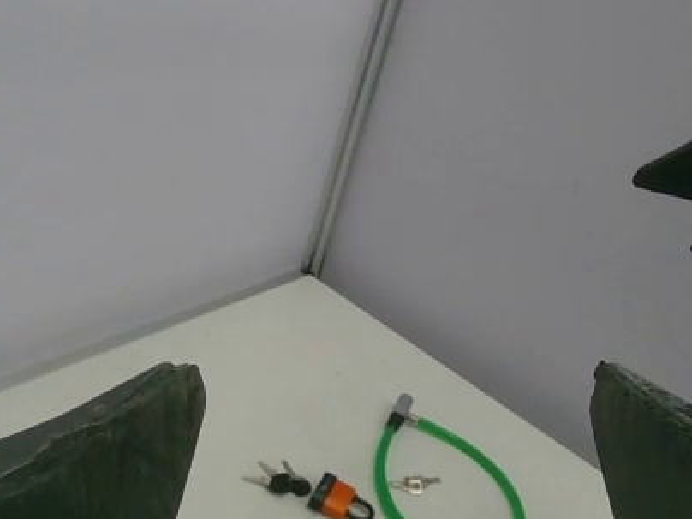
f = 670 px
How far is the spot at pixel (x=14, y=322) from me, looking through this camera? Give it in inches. 30.5 inches.
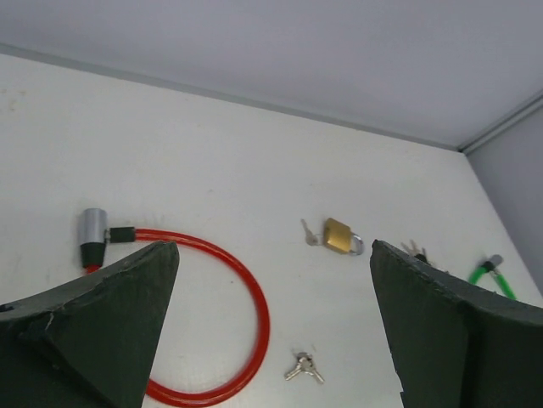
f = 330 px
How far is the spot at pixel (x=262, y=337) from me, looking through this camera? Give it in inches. 15.1 inches.
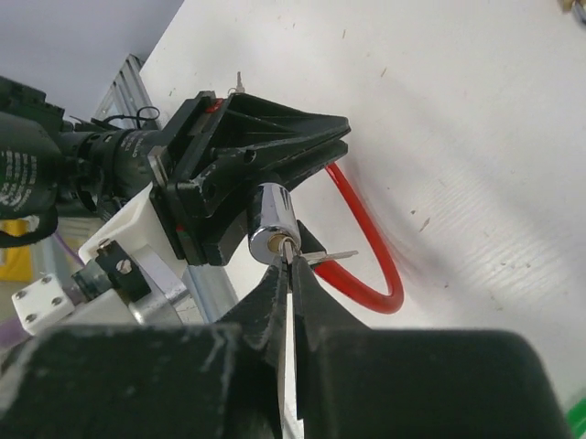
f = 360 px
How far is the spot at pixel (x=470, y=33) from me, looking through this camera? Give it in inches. 12.8 inches.
